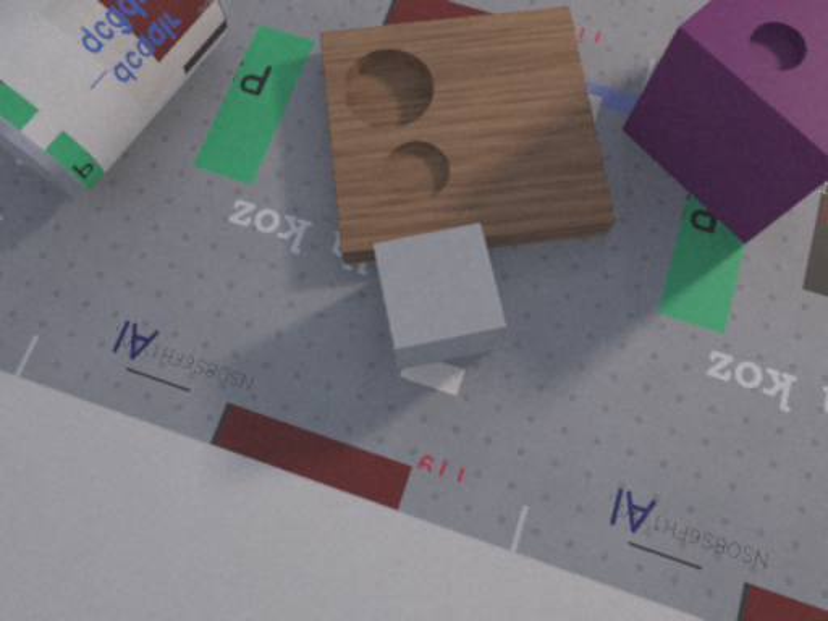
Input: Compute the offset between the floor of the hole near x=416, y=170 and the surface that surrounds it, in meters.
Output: 0.005 m
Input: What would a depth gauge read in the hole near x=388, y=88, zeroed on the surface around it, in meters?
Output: 0.011 m
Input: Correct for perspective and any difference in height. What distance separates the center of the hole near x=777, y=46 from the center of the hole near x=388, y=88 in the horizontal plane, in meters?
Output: 0.153 m
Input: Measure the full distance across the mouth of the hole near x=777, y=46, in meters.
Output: 0.022 m
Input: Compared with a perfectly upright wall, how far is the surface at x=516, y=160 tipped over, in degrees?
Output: 90°
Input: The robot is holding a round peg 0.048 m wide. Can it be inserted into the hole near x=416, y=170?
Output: No
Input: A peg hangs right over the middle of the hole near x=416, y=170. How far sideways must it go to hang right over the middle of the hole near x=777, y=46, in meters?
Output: 0.139 m
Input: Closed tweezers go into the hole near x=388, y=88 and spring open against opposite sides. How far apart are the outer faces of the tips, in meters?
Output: 0.043 m
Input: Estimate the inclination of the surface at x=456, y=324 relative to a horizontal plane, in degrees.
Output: 0°
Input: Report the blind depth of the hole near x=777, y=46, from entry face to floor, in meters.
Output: 0.006 m
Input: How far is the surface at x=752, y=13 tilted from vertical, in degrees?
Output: 90°
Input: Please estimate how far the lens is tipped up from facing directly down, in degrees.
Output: 15°
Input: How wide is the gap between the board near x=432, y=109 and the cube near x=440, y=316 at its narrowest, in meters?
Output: 0.004 m
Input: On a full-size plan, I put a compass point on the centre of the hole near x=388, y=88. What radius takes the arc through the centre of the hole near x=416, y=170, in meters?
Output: 0.045 m
